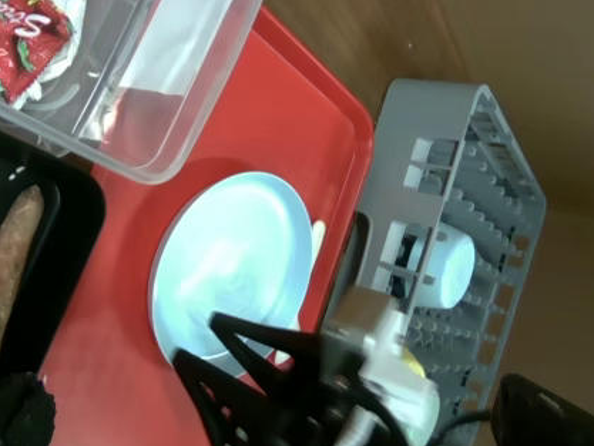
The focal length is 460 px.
Between the point at column 302, row 225 and the point at column 3, row 375, the one that comes first in depth is the point at column 3, row 375.
Between the point at column 3, row 375 and the point at column 465, row 130, the distance is 0.463 m.
Checking the point at column 470, row 325 against the point at column 465, row 130, the farther from the camera turns out to be the point at column 470, row 325.
Between the point at column 593, row 154 and the point at column 36, row 399, the one that lies farther from the camera is the point at column 593, row 154.
From the lens, the point at column 144, row 30 is about 0.277 m away.
